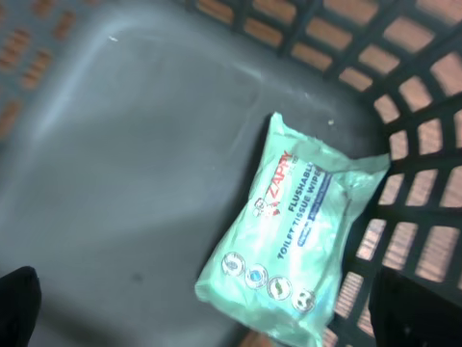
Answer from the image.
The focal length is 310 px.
[INFO] fingertip approach offset of the green wipes pack at pixel (x=269, y=280): 0.07 metres
[INFO] side offset from the fingertips to the green wipes pack at pixel (x=269, y=280): 0.04 metres right
